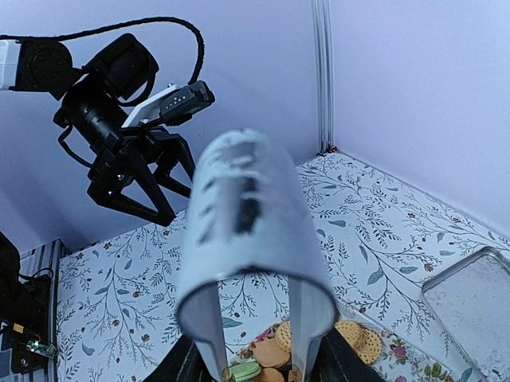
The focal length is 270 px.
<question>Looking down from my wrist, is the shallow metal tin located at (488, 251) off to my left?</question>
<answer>No</answer>
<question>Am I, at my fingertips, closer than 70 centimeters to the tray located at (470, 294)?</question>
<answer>Yes</answer>
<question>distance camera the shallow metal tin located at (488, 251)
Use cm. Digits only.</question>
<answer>32.5</answer>
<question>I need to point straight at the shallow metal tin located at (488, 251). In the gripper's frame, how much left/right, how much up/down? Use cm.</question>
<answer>right 38.2, down 14.3</answer>
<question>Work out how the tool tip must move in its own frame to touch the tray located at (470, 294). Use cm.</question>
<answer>right 29.7, down 16.2, forward 12.4</answer>
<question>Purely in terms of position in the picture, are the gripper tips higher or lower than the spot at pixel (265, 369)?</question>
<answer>Higher</answer>
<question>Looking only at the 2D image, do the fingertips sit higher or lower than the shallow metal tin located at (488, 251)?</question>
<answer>Lower</answer>
